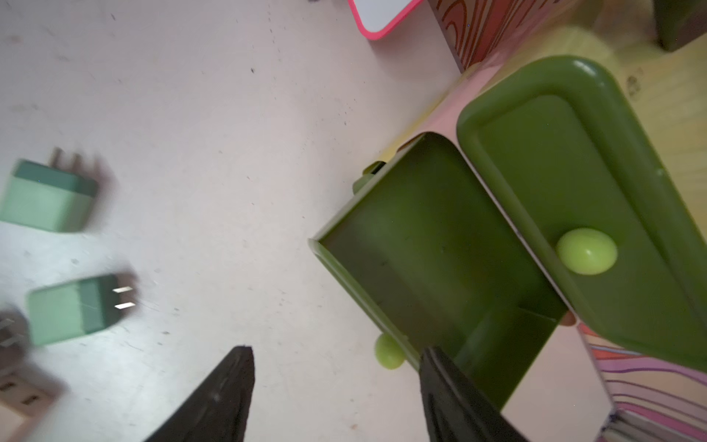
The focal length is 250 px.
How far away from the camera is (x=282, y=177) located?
0.891 ft

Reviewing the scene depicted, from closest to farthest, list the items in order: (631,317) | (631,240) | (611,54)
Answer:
(611,54) < (631,240) < (631,317)

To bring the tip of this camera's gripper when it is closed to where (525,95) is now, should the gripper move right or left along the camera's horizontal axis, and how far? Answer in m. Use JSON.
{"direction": "right", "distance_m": 0.082}

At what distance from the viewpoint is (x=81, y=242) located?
21.1cm

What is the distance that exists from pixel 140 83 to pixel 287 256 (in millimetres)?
208

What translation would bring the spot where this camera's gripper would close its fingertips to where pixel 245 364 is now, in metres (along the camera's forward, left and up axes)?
(-0.013, 0.033, 0.006)

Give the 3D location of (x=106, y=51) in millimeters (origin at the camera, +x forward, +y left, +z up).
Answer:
(228, 219, 146)

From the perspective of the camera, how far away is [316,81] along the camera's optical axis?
29.5 cm

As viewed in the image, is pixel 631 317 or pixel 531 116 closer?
pixel 531 116

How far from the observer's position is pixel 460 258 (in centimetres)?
23.3

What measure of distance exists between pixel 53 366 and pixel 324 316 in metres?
0.23

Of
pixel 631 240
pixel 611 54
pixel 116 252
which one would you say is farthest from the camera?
pixel 116 252

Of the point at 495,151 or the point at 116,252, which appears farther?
the point at 116,252

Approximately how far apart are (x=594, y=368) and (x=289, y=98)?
62.9cm

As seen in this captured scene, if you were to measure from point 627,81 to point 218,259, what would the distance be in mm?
290

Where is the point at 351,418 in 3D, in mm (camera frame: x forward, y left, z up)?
(274, -9, -204)

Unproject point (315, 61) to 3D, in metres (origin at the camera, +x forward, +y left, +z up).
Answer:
(0.296, 0.034, 0.177)

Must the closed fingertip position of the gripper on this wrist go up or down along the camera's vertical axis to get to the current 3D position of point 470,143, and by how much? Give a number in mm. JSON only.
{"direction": "up", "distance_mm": 94}

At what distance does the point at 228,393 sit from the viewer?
70 millimetres

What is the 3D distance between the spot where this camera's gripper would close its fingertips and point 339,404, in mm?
223

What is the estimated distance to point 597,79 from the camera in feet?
0.31

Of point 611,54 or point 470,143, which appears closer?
point 611,54

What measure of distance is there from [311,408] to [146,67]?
35.9 cm

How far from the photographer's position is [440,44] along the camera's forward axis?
0.37 metres

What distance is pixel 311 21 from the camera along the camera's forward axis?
30.0cm

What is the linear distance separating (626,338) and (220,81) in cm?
39.4

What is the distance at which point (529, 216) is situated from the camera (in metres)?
0.15
